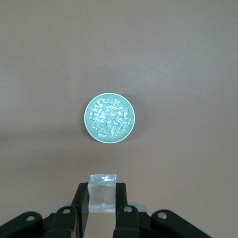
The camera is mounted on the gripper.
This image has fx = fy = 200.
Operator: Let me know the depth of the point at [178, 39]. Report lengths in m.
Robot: The camera sees the point at [178, 39] at a depth of 0.561 meters.
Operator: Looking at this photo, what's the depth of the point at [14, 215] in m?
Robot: The distance between the lens and the point at [14, 215] is 0.617 meters.
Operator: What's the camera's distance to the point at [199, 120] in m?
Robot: From where the picture was taken, the point at [199, 120] is about 0.587 meters away.
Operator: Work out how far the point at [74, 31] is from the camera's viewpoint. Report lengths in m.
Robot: In this image, the depth of the point at [74, 31] is roughly 0.557 meters.
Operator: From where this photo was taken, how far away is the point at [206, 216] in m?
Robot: The point at [206, 216] is at a depth of 0.622 meters.
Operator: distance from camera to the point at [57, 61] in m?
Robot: The camera is separated from the point at [57, 61] by 0.566 meters.
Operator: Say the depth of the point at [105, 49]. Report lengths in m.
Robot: The z-distance from the camera to the point at [105, 49] is 0.563 meters.
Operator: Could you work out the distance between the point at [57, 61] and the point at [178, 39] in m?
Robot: The estimated distance from the point at [178, 39] to the point at [57, 61] is 0.342 meters.
